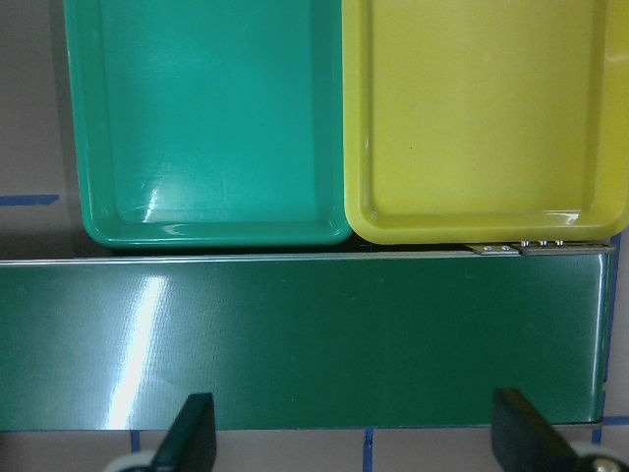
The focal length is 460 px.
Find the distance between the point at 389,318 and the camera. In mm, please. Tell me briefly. From the lens, the point at 389,318 is about 383 mm away.
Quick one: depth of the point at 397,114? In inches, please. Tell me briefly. From the viewpoint of this photo, the point at 397,114 is 16.7 in away.
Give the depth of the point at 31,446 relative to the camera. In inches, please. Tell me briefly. The point at 31,446 has a depth from the camera of 19.1 in.
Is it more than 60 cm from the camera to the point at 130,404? No.
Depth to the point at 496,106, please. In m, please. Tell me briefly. Along the camera's viewing axis, the point at 496,106 is 0.422 m out.
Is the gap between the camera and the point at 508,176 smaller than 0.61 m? Yes.
